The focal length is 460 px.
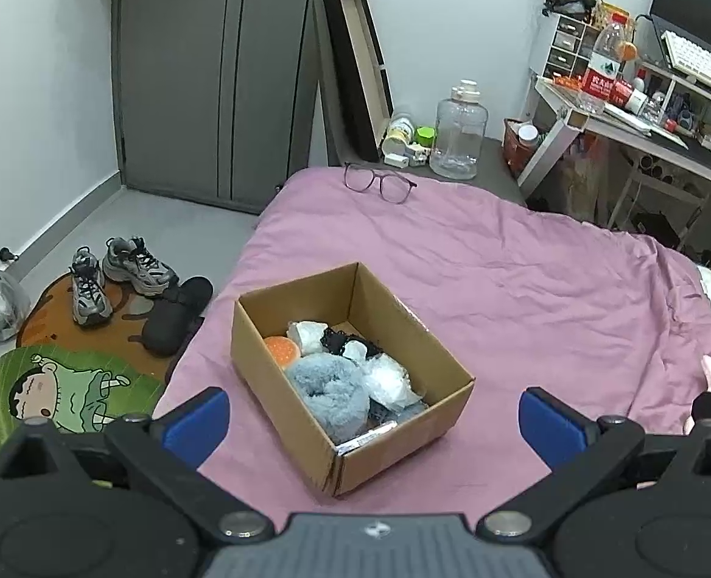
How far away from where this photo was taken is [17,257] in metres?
1.100

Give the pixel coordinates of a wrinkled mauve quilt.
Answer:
(533,292)

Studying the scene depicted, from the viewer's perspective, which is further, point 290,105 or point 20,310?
point 290,105

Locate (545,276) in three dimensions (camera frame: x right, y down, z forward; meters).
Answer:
(0.315, -0.020, 0.706)

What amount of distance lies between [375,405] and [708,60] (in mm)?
1217

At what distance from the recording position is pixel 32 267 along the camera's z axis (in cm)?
119.1

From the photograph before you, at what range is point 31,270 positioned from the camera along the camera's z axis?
1193 millimetres

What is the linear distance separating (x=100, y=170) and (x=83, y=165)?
0.373ft

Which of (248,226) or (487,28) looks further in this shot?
(248,226)

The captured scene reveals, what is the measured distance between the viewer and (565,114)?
795mm

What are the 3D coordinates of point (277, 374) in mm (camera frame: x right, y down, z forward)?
(-69, 75, 394)

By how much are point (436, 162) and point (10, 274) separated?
1271 millimetres

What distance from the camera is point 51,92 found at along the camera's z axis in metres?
1.094

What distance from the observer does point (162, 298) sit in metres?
1.150

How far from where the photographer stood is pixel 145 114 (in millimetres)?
1454

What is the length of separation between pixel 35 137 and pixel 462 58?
132.1 centimetres

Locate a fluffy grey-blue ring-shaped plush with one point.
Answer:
[327, 393]

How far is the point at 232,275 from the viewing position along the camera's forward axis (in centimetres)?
62.5

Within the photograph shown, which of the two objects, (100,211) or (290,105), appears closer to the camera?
(290,105)
